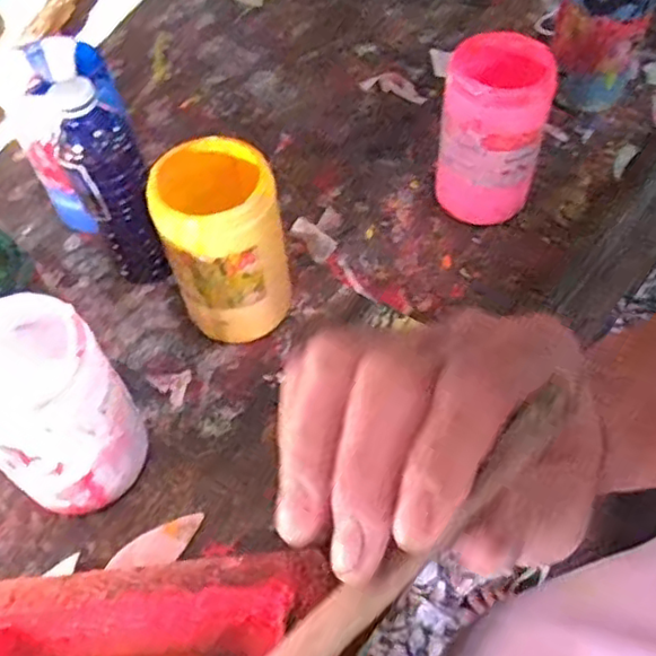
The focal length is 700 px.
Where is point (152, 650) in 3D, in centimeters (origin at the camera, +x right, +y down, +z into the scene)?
(-11.5, 21.3, 49.1)

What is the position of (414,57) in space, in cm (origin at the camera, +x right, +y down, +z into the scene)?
(10.9, -34.1, 84.9)

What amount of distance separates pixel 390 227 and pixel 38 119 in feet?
1.090

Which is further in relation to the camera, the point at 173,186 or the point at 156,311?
the point at 156,311

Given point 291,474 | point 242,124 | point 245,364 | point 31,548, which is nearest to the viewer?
point 291,474

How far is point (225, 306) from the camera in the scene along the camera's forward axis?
1.901ft

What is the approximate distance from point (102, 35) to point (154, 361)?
19.45 inches

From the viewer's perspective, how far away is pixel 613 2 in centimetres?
67.0

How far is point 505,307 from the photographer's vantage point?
662 millimetres

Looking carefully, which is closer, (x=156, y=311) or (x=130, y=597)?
(x=130, y=597)

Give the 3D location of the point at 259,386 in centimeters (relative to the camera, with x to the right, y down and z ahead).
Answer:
(-5.8, 4.9, 61.5)

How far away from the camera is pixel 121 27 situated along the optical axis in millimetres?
890

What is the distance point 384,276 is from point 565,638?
1.225 feet

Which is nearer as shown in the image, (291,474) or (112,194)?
(291,474)

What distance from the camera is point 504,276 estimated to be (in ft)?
2.206

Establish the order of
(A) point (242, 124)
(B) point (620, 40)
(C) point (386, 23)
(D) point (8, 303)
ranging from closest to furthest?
(D) point (8, 303)
(B) point (620, 40)
(A) point (242, 124)
(C) point (386, 23)

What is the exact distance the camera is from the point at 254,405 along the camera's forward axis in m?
0.605

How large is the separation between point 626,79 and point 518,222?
239 mm

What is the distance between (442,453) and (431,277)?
491 mm

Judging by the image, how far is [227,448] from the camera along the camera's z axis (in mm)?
584

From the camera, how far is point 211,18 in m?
0.908

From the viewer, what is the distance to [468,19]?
2.821 ft
